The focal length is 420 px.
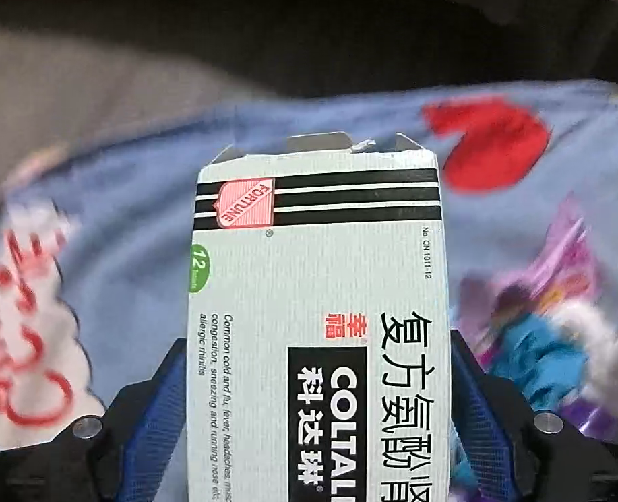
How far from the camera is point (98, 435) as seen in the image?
7.0 centimetres

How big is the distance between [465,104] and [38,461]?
255 mm

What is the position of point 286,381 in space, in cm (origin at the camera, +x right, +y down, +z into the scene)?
(-0.6, 3.3, 10.0)

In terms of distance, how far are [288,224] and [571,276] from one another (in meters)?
0.163

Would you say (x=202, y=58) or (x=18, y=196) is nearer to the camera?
(x=18, y=196)

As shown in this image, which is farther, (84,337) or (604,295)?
(604,295)

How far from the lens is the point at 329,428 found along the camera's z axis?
9.5 centimetres

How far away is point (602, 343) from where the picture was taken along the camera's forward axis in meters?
0.183

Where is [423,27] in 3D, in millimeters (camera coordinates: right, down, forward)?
(190, -371, 602)

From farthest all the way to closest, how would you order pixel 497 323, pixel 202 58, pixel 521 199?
pixel 202 58 → pixel 521 199 → pixel 497 323

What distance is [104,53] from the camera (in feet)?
1.885

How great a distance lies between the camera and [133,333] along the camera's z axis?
0.176m

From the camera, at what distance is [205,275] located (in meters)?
0.113

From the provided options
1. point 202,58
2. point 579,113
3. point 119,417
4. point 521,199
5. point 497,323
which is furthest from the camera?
point 202,58

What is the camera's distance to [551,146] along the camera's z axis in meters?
0.227

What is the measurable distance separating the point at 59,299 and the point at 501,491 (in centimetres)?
19.2

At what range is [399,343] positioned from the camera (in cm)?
9.7

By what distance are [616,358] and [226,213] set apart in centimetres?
21.8

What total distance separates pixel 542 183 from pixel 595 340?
0.098 meters

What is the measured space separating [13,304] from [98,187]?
0.077 meters

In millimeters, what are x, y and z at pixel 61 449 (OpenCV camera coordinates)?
(-48, 39, 64)

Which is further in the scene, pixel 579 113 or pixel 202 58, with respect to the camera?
pixel 202 58

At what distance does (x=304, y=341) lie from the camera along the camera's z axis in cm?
10.2
